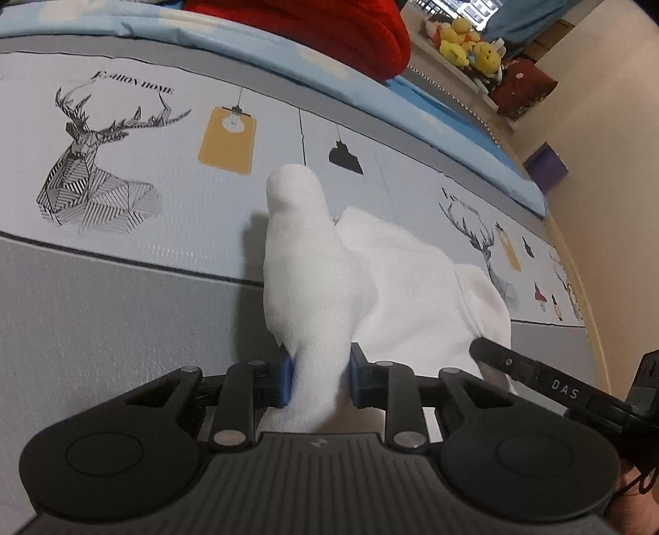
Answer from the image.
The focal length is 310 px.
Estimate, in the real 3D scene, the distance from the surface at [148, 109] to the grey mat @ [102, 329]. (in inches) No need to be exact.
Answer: Looks like 10 in.
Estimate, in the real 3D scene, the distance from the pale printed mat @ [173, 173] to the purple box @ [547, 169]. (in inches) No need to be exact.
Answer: Looks like 66 in.
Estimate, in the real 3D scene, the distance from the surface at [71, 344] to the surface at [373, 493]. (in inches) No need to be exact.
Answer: Looks like 8 in.
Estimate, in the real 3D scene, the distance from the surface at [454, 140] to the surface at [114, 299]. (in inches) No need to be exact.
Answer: Looks like 33 in.
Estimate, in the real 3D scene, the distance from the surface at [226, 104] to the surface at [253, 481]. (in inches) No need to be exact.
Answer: Looks like 17 in.
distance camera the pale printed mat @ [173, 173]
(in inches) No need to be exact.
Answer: 10 in or so.
